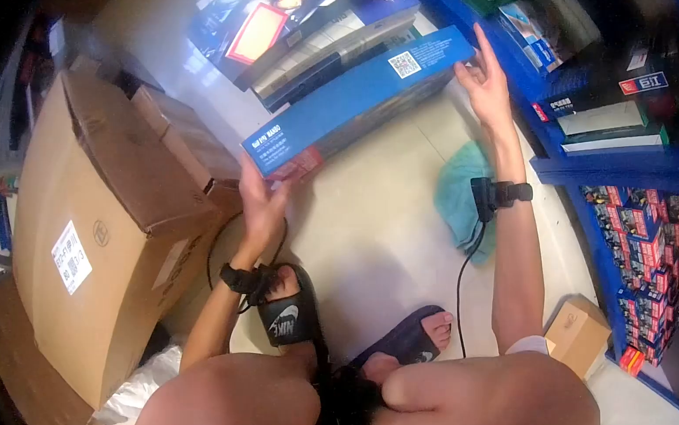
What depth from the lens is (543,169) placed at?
47.9cm

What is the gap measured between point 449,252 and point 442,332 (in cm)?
17.3

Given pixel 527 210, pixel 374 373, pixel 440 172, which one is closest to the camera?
pixel 527 210

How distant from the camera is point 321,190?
518mm

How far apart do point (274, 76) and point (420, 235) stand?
404mm

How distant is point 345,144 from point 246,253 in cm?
25.5

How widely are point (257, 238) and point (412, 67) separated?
32.8 cm

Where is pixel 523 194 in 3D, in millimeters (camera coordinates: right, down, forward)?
(246, -29, 303)

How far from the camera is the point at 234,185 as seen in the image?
397 mm

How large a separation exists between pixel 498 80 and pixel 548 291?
54.0 cm

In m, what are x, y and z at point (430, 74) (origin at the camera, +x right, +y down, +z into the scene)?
(0.122, -0.202, 0.335)

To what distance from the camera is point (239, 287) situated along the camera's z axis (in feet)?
1.249

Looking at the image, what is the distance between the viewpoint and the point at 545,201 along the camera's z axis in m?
0.508

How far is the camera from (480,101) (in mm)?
320

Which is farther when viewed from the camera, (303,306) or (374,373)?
(303,306)

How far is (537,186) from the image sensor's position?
0.511 m

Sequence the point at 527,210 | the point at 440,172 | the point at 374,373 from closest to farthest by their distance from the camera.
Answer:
the point at 527,210
the point at 374,373
the point at 440,172

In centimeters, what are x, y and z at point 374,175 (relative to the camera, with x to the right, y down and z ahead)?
(6.7, -7.1, 51.5)

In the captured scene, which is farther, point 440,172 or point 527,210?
point 440,172

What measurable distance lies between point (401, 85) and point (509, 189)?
0.202m

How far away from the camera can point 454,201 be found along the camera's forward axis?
1.546 ft

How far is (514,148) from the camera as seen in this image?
0.307 metres

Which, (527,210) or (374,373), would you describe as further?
(374,373)
